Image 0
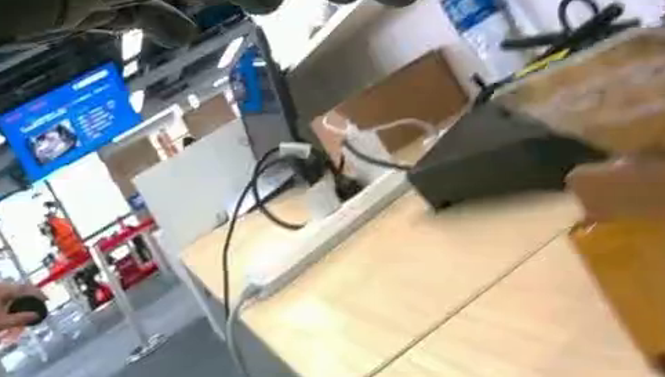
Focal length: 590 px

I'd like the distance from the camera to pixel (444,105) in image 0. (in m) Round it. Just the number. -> 1.1
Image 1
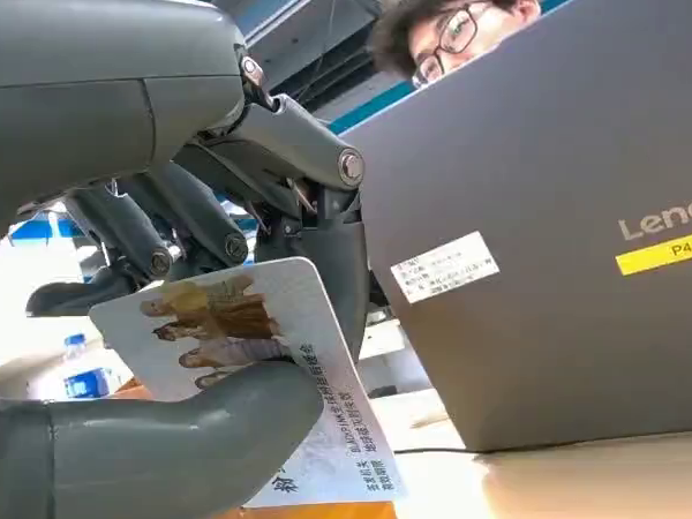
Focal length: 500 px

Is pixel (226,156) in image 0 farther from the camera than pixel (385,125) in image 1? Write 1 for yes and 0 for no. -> 1
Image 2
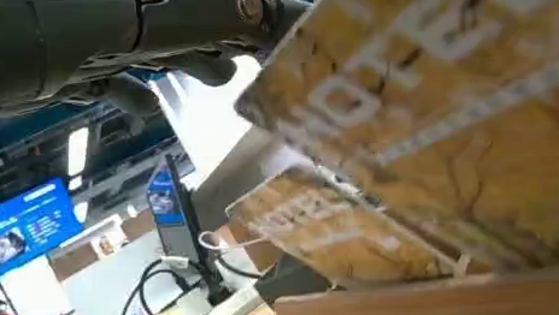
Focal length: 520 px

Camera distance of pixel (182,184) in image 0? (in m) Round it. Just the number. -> 1.6
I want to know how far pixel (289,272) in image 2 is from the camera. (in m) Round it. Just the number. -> 0.5
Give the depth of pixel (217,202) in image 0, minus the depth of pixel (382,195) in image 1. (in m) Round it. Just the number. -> 1.3
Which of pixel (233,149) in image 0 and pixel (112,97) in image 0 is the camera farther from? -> pixel (112,97) in image 0
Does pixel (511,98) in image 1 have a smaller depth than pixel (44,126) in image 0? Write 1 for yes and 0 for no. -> 1
